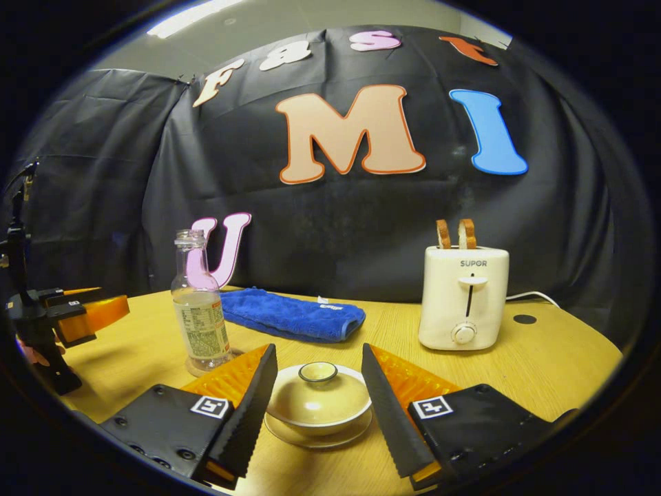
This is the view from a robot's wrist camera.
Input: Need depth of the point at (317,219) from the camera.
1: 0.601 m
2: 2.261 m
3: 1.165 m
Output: 1: 0.601 m
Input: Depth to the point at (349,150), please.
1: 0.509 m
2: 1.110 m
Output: 1: 0.509 m
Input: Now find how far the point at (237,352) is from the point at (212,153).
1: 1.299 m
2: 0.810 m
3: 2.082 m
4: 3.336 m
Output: 2: 0.810 m
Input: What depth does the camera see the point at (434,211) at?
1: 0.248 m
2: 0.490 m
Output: 2: 0.490 m
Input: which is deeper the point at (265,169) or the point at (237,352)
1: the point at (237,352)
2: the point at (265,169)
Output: 2: the point at (265,169)
